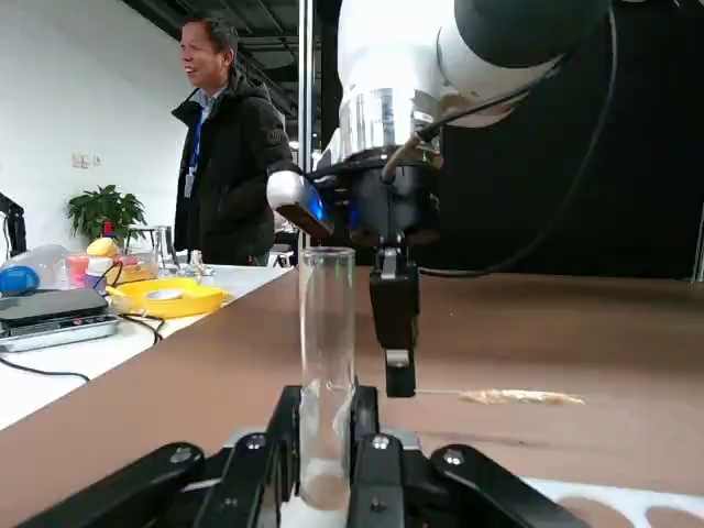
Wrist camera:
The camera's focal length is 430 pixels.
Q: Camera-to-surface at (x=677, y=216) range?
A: 1.176 metres.
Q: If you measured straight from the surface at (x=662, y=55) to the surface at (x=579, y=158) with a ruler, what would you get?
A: 0.322 metres.
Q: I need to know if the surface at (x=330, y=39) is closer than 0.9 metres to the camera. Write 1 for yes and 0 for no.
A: 0
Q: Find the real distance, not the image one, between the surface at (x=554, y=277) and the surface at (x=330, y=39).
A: 0.942 metres.
